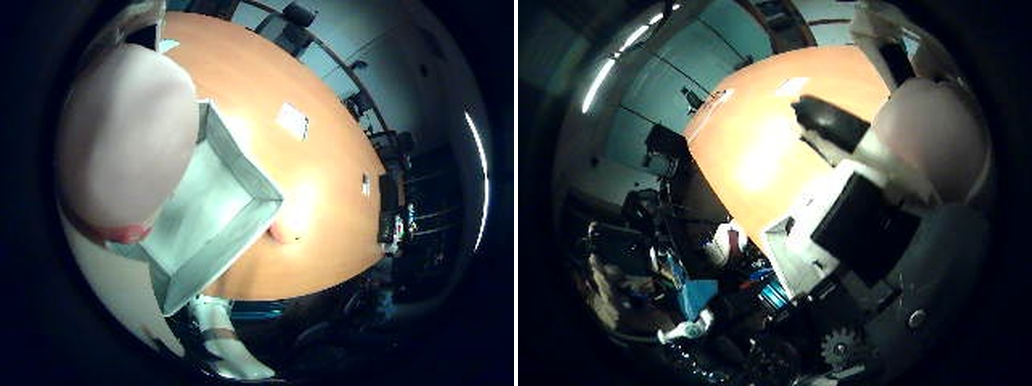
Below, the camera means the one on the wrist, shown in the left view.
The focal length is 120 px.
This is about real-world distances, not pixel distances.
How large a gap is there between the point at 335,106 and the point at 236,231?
1.04 m

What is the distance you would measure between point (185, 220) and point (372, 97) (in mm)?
3520

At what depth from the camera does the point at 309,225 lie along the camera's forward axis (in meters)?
0.42

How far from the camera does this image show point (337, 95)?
233.9 cm

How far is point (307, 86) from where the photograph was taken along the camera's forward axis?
70.2cm

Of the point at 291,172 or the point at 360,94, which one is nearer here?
the point at 291,172

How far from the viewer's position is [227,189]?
11.91 inches

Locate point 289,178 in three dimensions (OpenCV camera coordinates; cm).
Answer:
(6.8, 4.6, 42.5)

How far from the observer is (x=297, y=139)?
1.634 feet

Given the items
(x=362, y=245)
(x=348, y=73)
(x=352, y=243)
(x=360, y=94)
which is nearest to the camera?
(x=352, y=243)

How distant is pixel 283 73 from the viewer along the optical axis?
606 millimetres

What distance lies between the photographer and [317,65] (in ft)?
6.52

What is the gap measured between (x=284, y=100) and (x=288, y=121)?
4.90 inches

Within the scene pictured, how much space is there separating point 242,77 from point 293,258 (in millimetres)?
736

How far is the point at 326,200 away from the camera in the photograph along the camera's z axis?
1.637 ft

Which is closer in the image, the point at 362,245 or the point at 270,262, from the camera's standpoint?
the point at 270,262

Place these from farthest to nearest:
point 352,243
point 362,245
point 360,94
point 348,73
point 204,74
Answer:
point 360,94, point 348,73, point 362,245, point 352,243, point 204,74

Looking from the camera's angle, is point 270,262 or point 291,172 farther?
point 291,172

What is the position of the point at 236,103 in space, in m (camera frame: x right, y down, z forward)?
(-0.123, -0.220, 0.395)

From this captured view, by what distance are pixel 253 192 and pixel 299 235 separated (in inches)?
6.43

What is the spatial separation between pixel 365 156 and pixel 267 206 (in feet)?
3.72

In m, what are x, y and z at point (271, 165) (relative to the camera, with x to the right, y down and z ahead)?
(0.004, -0.001, 0.402)

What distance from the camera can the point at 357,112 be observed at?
2.28 metres
